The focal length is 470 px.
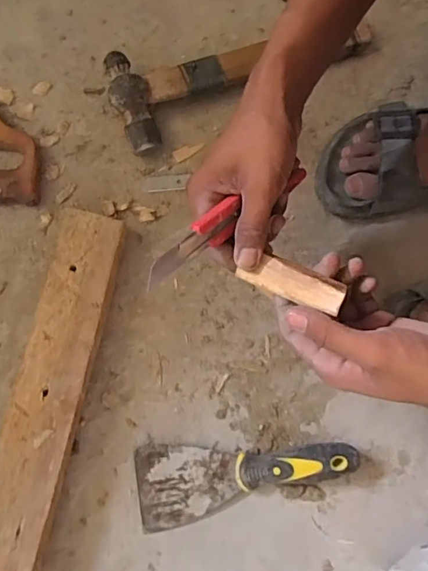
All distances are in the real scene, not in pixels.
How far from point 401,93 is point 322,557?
0.478 metres

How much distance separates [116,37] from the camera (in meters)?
0.504

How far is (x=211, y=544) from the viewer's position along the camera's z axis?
17.77 inches

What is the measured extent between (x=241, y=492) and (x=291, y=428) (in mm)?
73

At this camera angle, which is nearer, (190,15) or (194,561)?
(194,561)

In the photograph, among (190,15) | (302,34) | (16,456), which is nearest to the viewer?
(302,34)

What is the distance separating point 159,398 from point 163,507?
0.092 metres

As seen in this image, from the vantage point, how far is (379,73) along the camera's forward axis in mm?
524

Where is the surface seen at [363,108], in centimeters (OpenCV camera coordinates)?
(16.9, -20.4, 51.5)

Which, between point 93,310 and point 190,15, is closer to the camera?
point 93,310

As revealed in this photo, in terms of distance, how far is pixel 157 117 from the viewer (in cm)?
49.1

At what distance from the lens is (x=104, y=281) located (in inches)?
17.12

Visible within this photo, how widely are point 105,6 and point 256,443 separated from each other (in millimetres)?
505

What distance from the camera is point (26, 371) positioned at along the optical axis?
420 millimetres

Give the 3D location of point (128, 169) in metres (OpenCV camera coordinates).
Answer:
(-0.094, -0.129, 0.490)

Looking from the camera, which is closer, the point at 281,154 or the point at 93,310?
the point at 281,154

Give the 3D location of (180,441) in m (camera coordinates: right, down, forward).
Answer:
(-0.032, 0.140, 0.458)

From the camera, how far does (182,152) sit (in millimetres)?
494

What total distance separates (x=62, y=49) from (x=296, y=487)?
1.689 ft

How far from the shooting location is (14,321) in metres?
0.461

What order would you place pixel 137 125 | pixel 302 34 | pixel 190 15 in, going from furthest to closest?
pixel 190 15 → pixel 137 125 → pixel 302 34

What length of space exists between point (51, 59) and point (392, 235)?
1.386ft

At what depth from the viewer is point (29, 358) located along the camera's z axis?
42.1 centimetres
